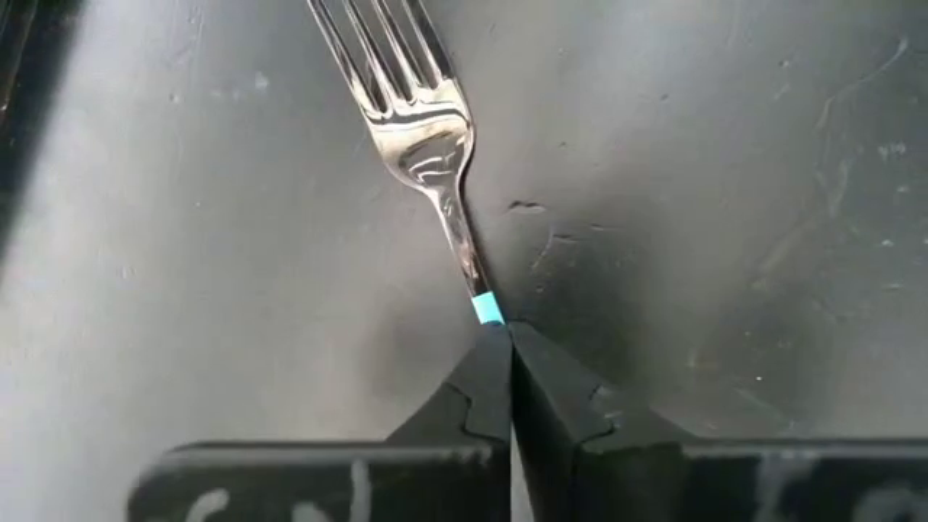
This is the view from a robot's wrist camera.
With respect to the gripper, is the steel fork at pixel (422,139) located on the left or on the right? left
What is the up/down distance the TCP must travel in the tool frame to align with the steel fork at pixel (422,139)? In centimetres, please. up 4.7 cm
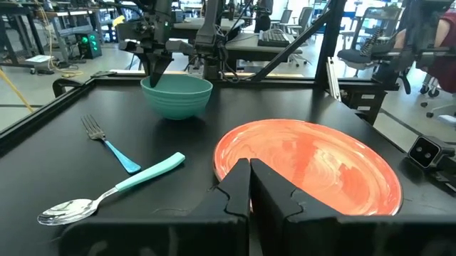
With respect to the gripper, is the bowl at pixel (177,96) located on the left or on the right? left
